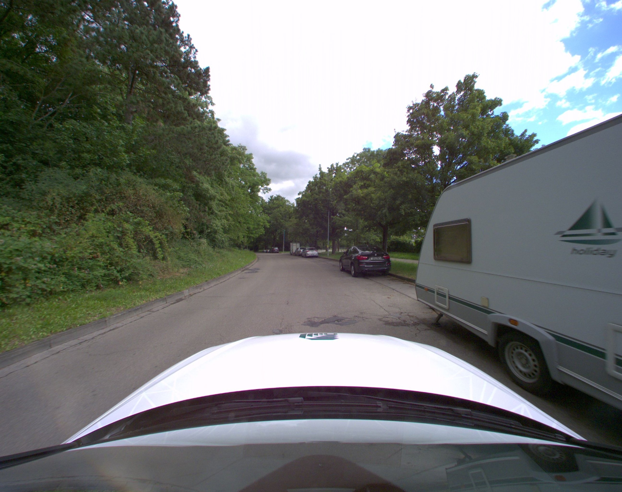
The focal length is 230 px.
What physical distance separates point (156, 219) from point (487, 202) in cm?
984

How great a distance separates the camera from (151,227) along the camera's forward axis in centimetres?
745

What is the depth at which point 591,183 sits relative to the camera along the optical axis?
6.00ft

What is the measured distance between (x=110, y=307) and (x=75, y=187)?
14.3 feet

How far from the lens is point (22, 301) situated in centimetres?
447

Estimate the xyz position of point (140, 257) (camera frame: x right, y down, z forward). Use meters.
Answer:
(-5.76, 0.43, 7.69)

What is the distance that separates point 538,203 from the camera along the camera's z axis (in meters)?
2.25

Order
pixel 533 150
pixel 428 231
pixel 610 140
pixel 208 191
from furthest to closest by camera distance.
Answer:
1. pixel 208 191
2. pixel 428 231
3. pixel 533 150
4. pixel 610 140

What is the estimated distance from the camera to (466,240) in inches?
126

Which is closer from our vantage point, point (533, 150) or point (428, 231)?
point (533, 150)

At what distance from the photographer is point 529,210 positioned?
235 cm

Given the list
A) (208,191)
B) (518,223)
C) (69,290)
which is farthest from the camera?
(208,191)

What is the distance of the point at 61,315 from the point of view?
4294mm

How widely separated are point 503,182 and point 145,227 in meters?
8.71

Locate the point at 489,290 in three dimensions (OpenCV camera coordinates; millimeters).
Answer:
(2160, 560, 2893)

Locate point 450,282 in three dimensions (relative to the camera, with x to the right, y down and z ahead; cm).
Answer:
(214, 59, 368)

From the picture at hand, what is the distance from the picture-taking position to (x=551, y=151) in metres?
2.13

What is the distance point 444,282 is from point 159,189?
990cm

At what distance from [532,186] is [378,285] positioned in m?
7.04

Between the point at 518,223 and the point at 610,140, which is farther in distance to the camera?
the point at 518,223

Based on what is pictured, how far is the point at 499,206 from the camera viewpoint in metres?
2.71

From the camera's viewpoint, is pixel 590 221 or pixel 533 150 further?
pixel 533 150

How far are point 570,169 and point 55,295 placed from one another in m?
8.61
